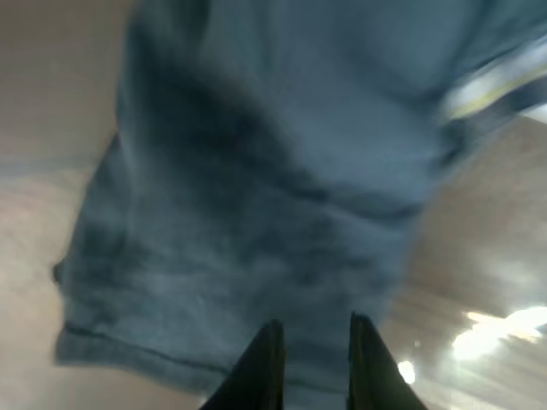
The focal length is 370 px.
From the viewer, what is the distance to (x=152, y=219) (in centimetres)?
17.9

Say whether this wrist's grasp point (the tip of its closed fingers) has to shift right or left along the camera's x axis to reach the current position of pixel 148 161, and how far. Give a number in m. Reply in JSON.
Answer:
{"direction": "left", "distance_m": 0.062}

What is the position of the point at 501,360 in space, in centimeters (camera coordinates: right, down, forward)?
(11.4, 7.8, 17.5)

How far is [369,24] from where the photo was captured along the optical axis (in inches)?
5.12

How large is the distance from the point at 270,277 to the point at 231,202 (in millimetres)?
40

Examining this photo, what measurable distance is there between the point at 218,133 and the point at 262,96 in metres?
0.026

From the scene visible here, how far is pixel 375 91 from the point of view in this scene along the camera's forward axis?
13.9cm

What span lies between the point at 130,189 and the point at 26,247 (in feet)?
0.290

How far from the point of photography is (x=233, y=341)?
0.189 meters

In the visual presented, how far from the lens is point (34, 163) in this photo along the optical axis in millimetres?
197

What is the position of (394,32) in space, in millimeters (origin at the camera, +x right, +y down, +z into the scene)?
(44, -62, 129)

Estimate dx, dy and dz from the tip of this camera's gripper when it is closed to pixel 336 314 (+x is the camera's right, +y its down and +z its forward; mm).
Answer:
(23, 17, 78)

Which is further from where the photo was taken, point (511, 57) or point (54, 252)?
point (54, 252)

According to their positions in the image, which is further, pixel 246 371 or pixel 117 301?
pixel 117 301

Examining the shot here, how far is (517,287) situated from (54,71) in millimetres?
238

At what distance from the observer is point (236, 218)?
17.4 cm

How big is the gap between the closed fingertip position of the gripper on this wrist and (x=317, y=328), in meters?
0.085

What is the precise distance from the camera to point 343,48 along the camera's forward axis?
136mm

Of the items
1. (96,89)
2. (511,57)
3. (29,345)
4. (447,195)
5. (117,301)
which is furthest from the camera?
(29,345)

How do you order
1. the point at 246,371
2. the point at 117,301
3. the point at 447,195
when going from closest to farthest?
the point at 246,371 → the point at 447,195 → the point at 117,301

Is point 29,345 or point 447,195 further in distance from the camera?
point 29,345

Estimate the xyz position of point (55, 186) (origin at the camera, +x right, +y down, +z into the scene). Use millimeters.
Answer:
(-112, -10, 199)

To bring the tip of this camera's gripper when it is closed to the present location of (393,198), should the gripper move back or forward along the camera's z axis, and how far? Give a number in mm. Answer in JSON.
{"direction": "forward", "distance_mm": 58}

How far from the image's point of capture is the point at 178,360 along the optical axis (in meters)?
0.205

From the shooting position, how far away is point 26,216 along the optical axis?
210mm

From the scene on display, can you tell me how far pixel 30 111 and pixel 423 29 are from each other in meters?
0.183
